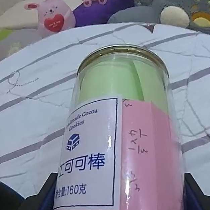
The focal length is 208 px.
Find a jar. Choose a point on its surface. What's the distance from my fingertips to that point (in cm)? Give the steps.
Where the fingertips would meet: pixel (122, 181), depth: about 12.9 cm
Jar: pixel (123, 180), depth: about 7.9 cm
Forward = object depth - fingertip depth = 7.9 - 12.9 = -5.0 cm
Right of the fingertips: about 0.0 cm
Down from the fingertips: about -1.5 cm
Total distance = sqrt(forward^2 + right^2 + down^2) = sqrt((-5.0)^2 + 0.0^2 + (-1.5)^2) = 5.2 cm
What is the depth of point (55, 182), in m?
0.098
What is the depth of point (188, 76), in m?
0.182
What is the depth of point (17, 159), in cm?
16.8
